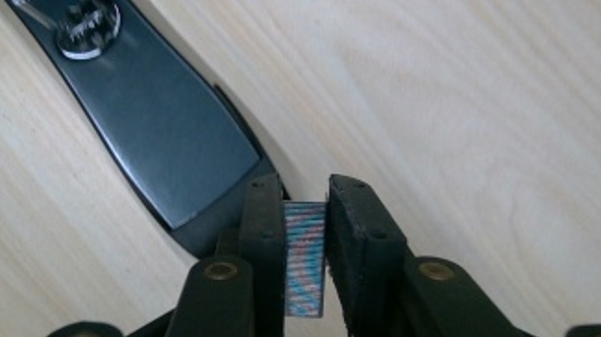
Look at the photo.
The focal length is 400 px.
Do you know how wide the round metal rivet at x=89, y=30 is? 2.9 cm
